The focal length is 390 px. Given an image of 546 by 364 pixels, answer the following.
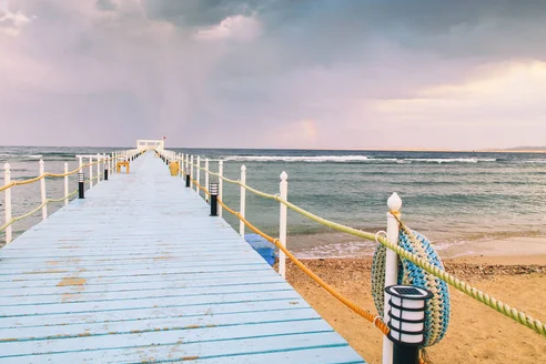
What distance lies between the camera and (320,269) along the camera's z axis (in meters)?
10.0

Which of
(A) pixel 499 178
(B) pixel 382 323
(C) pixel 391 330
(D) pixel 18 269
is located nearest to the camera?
(C) pixel 391 330

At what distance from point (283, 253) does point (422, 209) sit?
1732cm

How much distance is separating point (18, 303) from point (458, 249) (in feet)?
41.3

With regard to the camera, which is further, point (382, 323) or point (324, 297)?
point (324, 297)

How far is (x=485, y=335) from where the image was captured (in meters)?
6.67

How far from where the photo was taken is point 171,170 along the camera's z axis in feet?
62.1

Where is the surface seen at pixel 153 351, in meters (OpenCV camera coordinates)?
(-0.85, 1.20, 2.78)

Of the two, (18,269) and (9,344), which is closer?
(9,344)

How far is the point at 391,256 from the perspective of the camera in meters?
2.65

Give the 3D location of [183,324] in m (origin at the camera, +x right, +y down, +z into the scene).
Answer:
(-0.74, 1.17, 3.22)

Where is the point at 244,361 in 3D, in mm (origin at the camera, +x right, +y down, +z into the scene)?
(-197, 1228, 2718)

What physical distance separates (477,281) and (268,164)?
1936 inches

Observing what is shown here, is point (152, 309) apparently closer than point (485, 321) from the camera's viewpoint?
Yes

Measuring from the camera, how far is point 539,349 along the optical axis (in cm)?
623

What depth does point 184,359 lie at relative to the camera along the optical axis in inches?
106

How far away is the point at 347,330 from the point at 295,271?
132 inches

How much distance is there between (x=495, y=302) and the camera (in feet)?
5.91

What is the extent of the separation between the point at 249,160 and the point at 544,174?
1724 inches

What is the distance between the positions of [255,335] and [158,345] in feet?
2.43

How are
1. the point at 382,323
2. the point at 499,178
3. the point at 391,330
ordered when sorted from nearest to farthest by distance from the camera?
the point at 391,330
the point at 382,323
the point at 499,178

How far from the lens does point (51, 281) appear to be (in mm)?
4146

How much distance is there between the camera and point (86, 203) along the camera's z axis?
31.8 feet
